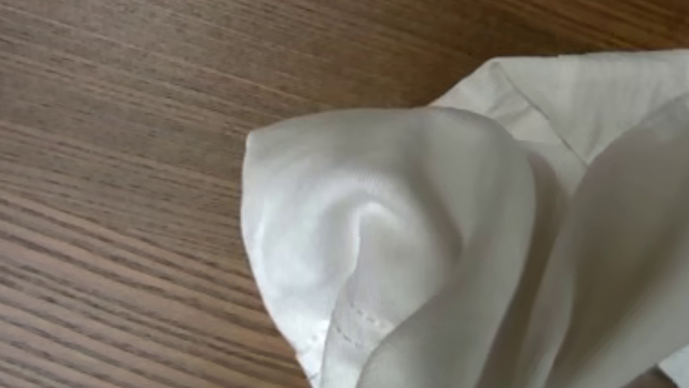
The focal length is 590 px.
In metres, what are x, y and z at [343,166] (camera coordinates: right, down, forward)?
(0.000, -0.007, 0.157)

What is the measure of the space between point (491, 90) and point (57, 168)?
5.88 inches

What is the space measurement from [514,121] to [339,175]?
0.077 meters

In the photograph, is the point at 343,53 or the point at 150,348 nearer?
the point at 343,53

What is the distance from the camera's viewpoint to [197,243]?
220 mm

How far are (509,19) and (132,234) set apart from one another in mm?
151

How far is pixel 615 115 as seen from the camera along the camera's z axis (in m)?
0.196

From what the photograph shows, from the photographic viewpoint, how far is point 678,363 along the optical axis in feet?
0.710

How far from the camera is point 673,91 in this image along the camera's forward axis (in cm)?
19.3

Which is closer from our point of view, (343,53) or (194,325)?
(343,53)

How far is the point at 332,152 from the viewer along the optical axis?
0.526ft

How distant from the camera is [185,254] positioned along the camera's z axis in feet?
0.724

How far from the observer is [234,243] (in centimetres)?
21.9

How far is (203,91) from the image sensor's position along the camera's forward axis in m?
0.209

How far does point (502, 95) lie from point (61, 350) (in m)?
0.183

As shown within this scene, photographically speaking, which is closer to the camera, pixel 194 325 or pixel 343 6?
pixel 343 6

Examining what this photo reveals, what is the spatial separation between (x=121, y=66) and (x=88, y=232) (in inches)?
2.30

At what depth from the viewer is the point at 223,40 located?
206 mm

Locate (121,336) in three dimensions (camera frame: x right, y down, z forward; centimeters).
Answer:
(-8.0, 5.2, 22.7)

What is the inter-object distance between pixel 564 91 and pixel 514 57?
0.021 meters

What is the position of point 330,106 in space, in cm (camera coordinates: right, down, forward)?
(-0.4, -3.0, 20.8)
